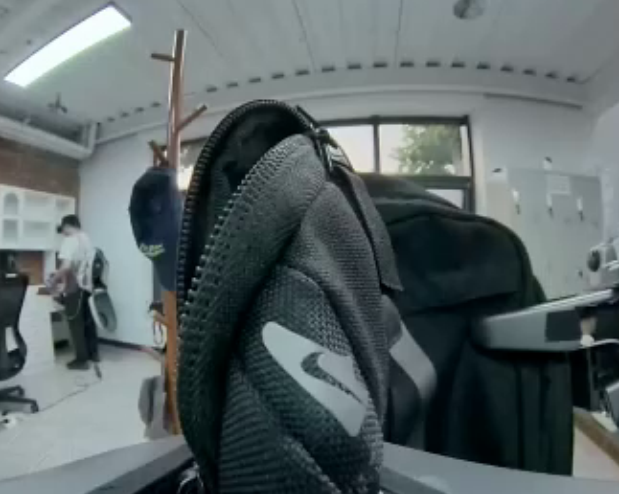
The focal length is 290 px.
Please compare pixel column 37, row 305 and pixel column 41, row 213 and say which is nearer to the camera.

Pixel column 37, row 305

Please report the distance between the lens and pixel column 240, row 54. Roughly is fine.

Approximately 2.3 m

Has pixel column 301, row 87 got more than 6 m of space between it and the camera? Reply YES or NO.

NO

